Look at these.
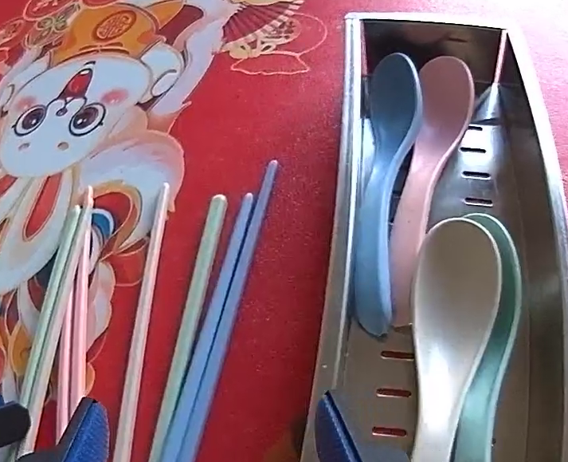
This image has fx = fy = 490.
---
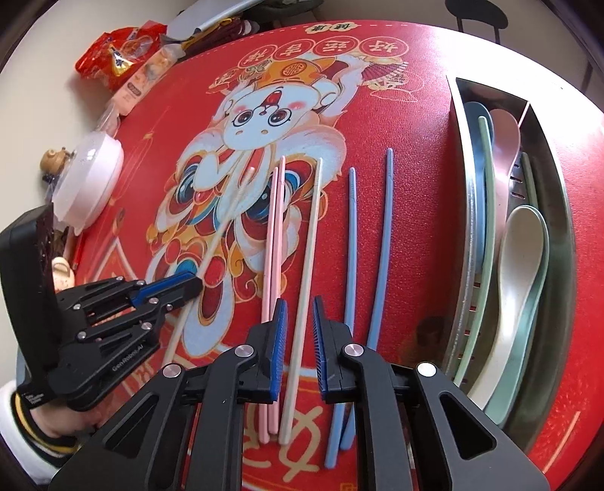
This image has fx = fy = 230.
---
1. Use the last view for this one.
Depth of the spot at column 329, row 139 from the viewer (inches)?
About 7.6 inches
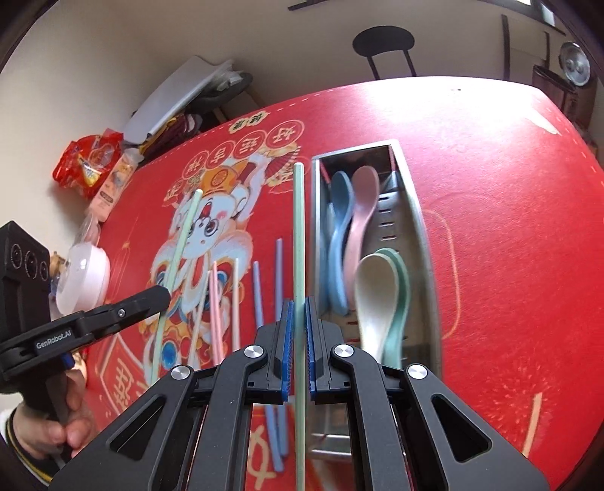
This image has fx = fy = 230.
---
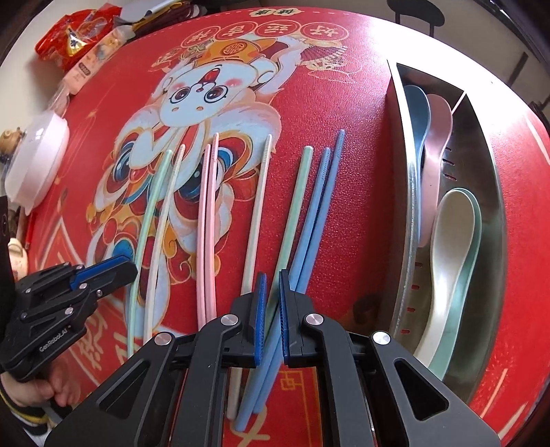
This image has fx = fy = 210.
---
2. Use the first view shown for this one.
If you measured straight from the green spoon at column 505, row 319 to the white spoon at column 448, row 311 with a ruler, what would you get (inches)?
About 0.9 inches
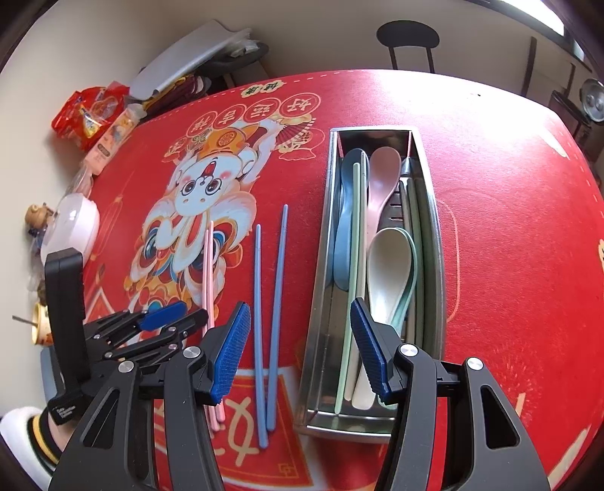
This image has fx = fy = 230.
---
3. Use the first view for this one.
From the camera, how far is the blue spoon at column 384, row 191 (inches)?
About 8.4 inches
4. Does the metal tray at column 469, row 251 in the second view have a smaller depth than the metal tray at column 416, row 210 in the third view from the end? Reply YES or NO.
YES
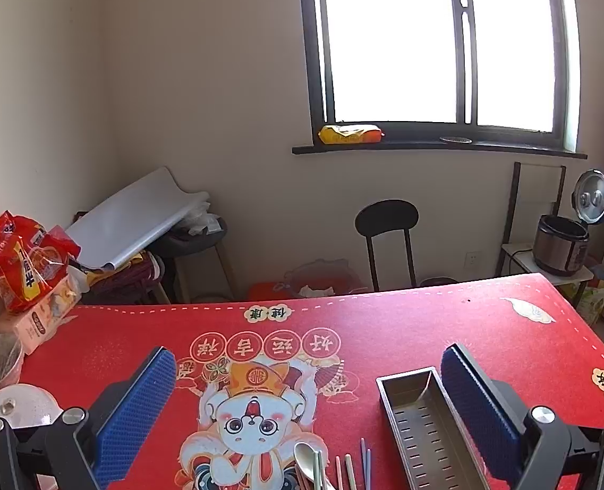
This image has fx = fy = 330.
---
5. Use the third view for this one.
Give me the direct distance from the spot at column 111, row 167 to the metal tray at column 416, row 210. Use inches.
About 35.7 inches
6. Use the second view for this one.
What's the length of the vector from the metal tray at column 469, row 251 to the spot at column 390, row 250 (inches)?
About 2.3 inches
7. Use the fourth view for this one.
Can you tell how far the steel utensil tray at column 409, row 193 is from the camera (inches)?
About 3.8 inches
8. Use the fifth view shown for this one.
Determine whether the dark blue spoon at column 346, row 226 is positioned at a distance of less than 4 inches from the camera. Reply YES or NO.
NO
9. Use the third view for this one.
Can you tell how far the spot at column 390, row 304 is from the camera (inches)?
About 6.7 inches
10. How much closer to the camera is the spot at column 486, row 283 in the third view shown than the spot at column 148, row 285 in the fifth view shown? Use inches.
4.5 inches
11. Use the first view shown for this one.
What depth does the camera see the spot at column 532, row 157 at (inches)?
About 8.1 inches
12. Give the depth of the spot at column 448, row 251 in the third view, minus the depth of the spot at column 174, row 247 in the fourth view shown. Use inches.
1.2 inches
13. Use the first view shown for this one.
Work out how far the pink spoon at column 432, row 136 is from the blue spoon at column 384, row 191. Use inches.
About 1.9 inches
